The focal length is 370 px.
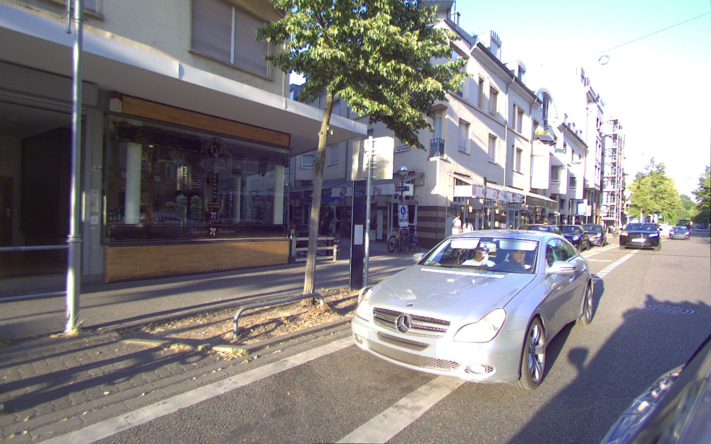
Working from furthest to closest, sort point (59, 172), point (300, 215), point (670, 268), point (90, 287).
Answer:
point (300, 215) → point (670, 268) → point (59, 172) → point (90, 287)

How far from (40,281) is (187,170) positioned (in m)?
12.1

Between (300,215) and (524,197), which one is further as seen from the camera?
(300,215)

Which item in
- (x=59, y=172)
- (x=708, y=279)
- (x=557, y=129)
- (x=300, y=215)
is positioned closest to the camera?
(x=59, y=172)

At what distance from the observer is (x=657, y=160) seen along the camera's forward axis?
53295 millimetres

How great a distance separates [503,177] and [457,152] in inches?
258

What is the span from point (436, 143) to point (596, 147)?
37153 mm

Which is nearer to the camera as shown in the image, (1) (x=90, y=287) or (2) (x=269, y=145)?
(1) (x=90, y=287)

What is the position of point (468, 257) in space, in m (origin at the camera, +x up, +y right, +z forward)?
(-0.59, 1.80, 5.61)

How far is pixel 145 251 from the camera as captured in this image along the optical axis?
769 cm

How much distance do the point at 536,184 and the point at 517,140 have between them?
4851 mm

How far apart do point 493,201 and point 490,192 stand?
4.89 metres

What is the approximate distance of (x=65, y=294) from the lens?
20.3 feet

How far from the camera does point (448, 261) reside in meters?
5.49

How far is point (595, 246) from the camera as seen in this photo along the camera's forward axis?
74.3 ft

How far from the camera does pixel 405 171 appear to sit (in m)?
15.6

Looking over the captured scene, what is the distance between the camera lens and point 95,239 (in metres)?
7.12

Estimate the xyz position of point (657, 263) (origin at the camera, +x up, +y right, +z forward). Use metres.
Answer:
(-1.59, 11.11, 13.31)

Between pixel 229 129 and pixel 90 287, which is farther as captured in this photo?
pixel 229 129

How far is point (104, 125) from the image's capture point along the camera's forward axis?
8.51 m

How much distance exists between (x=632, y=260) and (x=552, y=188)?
65.0 ft

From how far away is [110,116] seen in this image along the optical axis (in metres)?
7.60

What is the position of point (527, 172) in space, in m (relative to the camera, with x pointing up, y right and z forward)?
(3.20, 13.05, 27.12)
